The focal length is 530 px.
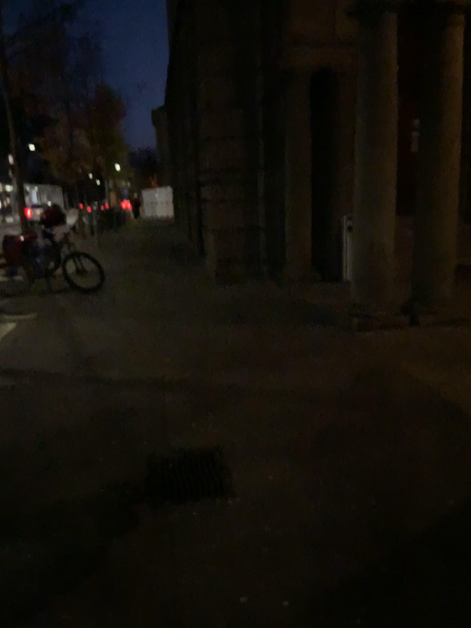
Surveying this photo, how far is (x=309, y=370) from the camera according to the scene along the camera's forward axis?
14.4 feet

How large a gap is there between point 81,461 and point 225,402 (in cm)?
116

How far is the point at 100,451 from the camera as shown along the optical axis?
3.18 meters

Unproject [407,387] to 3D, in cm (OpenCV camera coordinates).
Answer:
(127, 59, 388)

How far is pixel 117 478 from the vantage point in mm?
2889

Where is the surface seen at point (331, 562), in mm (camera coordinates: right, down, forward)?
(395, 1041, 2150)

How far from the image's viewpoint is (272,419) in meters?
3.54

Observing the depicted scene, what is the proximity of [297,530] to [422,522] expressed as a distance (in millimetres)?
561

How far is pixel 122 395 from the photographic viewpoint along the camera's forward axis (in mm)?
4012

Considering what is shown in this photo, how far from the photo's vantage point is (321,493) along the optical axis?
8.71 feet

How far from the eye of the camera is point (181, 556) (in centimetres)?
223

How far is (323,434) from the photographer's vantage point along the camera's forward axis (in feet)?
10.8

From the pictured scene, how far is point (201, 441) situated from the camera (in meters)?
3.32

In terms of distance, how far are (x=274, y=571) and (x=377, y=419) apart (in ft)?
5.04

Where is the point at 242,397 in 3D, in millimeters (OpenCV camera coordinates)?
(62, 672, 3914)
